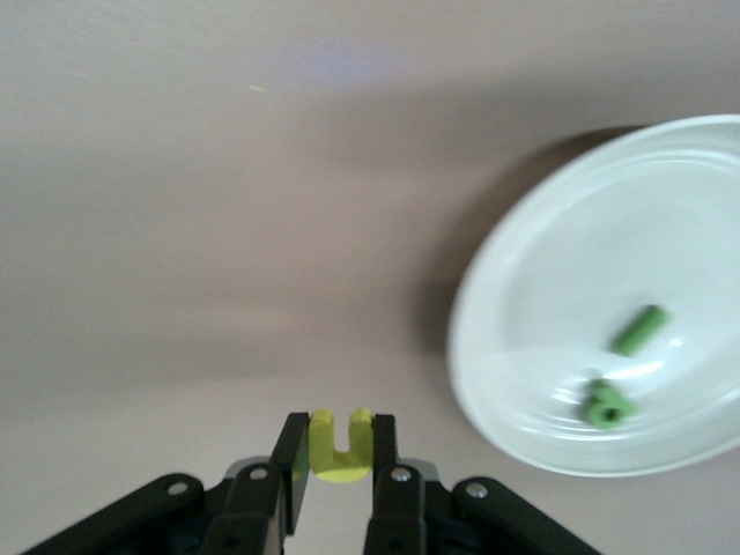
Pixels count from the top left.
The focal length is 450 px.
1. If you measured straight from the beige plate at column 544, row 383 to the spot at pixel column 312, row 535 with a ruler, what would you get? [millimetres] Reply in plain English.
It's about 198 millimeters.
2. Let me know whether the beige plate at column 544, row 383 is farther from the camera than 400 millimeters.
No.
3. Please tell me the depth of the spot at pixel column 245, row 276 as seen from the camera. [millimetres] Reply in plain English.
Roughly 224 millimeters.
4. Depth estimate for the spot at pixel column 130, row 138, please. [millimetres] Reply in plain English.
Somewhere near 193 millimeters.
